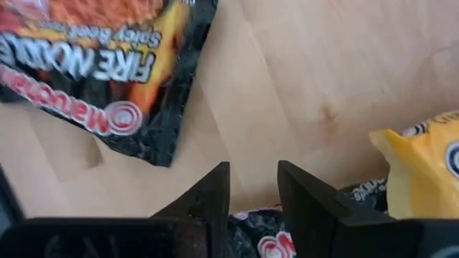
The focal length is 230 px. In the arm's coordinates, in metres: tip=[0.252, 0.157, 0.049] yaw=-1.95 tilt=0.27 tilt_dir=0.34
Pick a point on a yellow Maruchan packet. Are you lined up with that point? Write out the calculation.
Yellow Maruchan packet: pixel (419, 150)
Going straight down, the gripper lands at: (259, 146)
Error right in the picture ≈ 0.067 m
Error up in the picture ≈ 0.014 m
Picture right, in the arm's axes = (cos(yaw), sin(yaw)) = (cos(-1.95), sin(-1.95)) = (-0.370, -0.929)
Picture up, in the arm's axes = (-sin(yaw), cos(yaw)) = (0.929, -0.370)
Move = error right * picture right + error up * picture up = 0.067 * (-0.370, -0.929) + 0.014 * (0.929, -0.370) = (-0.012, -0.067) m
Goal = tip + move = (0.252, 0.157) + (-0.012, -0.067) = (0.240, 0.090) m
Length of the move = sqrt((-0.012)^2 + (-0.067)^2) = 0.068 m
Lined up (within 0.02 m)? 0.068 >= 0.02, so no
